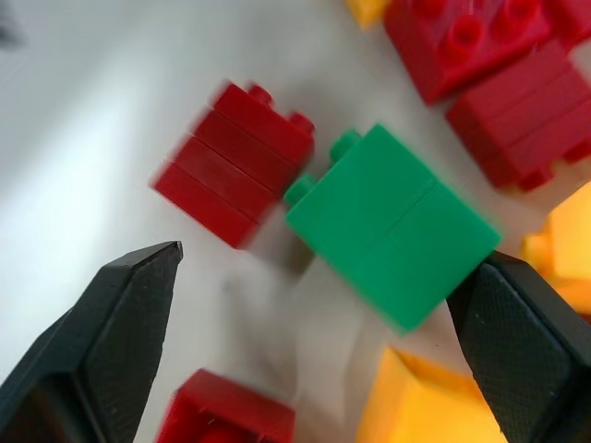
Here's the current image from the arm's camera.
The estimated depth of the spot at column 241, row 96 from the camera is 11 centimeters.
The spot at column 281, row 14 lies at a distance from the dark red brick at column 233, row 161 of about 6 centimeters.
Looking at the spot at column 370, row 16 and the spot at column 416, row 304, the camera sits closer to the spot at column 416, row 304.
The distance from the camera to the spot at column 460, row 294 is 8 centimeters.
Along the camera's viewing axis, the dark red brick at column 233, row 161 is 10 centimeters out.
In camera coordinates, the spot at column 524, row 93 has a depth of 10 centimeters.
